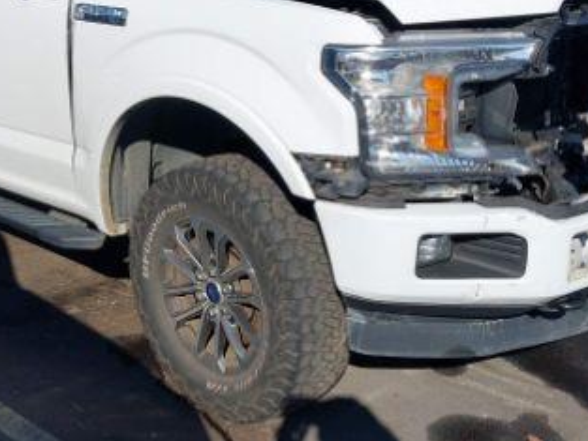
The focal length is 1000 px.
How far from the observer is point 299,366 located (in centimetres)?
322

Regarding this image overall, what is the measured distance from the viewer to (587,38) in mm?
3660

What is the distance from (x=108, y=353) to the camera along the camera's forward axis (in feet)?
13.4

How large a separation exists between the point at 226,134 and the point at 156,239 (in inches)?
18.2

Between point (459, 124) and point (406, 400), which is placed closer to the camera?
point (459, 124)

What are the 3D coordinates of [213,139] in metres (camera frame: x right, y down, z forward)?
(-0.31, -0.31, 3.79)

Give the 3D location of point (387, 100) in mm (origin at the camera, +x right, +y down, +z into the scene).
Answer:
(270, -349, 2905)

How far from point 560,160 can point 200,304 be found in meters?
1.36

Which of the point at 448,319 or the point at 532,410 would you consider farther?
the point at 532,410

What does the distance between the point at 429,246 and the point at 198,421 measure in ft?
3.74

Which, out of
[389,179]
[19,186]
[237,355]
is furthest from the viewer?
[19,186]

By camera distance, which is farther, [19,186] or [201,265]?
[19,186]

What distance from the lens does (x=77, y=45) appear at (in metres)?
3.66

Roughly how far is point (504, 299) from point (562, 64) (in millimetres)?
990

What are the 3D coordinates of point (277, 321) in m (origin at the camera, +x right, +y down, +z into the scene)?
(-0.06, 0.32, 3.22)

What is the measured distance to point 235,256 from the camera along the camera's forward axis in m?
3.45

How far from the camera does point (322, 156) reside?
2972mm

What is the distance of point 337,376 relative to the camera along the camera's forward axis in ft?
10.9

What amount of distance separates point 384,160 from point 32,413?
1655mm

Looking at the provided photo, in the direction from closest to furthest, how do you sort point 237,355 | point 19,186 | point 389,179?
point 389,179, point 237,355, point 19,186

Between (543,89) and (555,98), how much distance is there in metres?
0.12

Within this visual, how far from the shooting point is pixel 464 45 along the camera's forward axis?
9.66 feet

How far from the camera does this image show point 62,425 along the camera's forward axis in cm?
355
